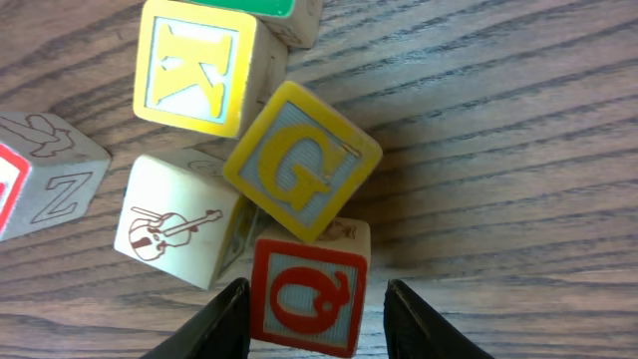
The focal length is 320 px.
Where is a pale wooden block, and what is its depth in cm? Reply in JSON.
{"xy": [54, 163], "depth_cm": 9.8}
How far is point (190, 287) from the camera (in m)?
0.125
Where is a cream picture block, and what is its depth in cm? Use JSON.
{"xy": [189, 217], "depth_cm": 8.7}
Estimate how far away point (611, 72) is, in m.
0.094
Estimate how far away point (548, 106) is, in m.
0.097
